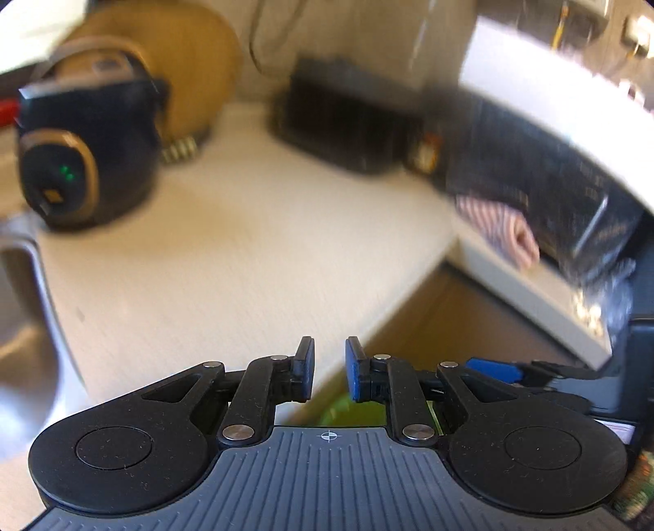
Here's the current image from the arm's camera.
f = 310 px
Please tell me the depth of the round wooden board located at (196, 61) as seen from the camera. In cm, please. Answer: Around 41.1cm.
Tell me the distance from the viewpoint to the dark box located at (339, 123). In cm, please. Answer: 56.6cm from the camera.
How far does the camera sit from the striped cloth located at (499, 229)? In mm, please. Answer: The camera is 540mm from the striped cloth located at (499, 229).
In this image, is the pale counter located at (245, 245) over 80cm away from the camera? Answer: no
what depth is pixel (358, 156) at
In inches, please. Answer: It's 23.2in away.
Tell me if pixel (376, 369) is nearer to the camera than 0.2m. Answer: yes
